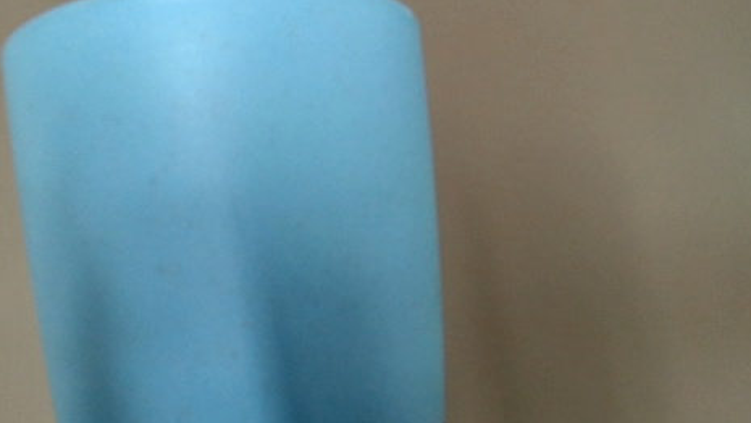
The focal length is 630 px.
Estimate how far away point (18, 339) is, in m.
0.393
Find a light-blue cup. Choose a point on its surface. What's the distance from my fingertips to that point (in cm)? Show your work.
Where the fingertips would meet: pixel (275, 409), depth ≈ 16.4 cm
Light-blue cup: pixel (222, 149), depth ≈ 8.2 cm
Ahead = object depth - fingertip depth = 8.2 - 16.4 = -8.2 cm
Right of the fingertips ≈ -0.2 cm
Down from the fingertips ≈ -6.5 cm
Distance = sqrt(ahead^2 + right^2 + down^2) = sqrt((-8.2)^2 + (-0.2)^2 + (-6.5)^2) = 10.5 cm
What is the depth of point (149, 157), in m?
0.082
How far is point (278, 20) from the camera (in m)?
0.084
